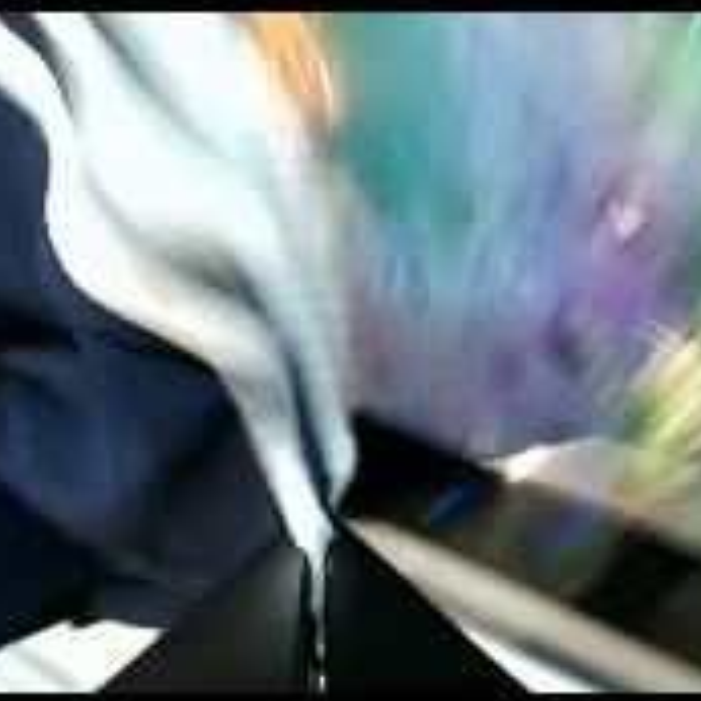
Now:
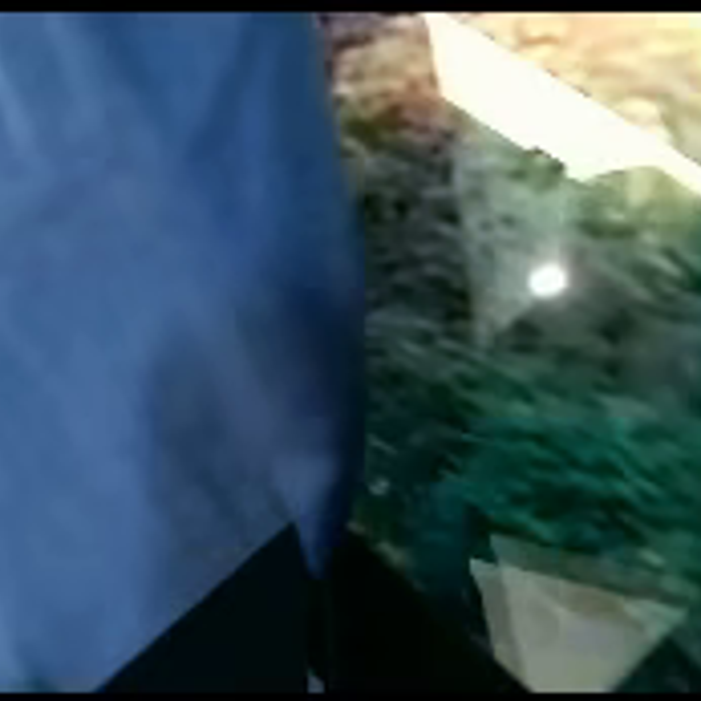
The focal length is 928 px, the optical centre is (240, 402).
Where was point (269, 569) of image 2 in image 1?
on the gripper
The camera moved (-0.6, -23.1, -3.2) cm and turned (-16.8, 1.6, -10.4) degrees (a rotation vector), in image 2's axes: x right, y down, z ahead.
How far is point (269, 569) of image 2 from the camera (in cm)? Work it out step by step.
Same point in image 1: it moves with the camera, so can't triangulate
Depth by eye ≈ 13.9 cm
